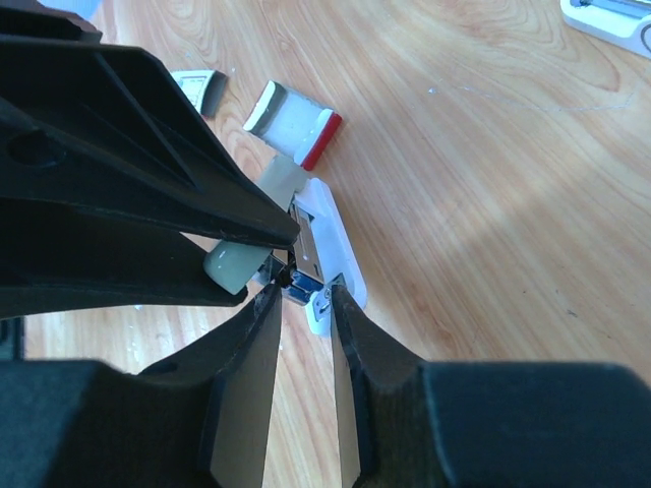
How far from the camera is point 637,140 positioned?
14.9 centimetres

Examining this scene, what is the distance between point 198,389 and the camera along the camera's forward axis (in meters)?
0.05

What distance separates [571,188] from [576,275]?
0.04 m

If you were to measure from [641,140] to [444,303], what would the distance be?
9.8 centimetres

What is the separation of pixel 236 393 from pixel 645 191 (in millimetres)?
159

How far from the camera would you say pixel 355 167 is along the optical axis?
226 mm

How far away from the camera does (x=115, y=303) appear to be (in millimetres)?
122

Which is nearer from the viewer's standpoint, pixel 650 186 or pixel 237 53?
pixel 650 186

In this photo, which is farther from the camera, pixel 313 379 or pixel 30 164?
pixel 313 379

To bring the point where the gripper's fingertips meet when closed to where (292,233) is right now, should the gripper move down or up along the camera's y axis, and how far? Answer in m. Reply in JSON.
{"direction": "up", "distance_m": 0.022}

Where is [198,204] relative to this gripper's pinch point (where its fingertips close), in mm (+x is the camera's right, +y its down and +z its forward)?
(-29, -30, -37)

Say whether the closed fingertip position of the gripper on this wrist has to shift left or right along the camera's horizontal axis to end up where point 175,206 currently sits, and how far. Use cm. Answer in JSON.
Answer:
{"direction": "left", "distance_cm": 3.4}

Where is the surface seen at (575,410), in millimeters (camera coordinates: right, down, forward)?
(20, 13, 31)

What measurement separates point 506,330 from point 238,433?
0.12 m

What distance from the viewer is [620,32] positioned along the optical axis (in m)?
0.15

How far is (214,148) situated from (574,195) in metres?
0.14

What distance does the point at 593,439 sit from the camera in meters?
0.03

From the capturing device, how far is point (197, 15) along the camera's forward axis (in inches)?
14.88

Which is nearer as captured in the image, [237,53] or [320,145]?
[320,145]

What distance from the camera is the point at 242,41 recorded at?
0.32m

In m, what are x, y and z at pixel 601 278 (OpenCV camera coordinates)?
(0.104, 0.014, 0.147)

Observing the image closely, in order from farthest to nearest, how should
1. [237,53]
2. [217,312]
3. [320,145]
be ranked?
[237,53] > [217,312] > [320,145]

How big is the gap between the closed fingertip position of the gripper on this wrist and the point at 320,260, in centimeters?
2.6

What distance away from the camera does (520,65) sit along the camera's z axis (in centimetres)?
18.2

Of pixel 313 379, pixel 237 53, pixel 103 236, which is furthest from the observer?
pixel 237 53

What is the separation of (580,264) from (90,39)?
0.614ft

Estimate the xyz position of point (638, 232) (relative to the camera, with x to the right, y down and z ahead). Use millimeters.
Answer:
(115, -3, 143)
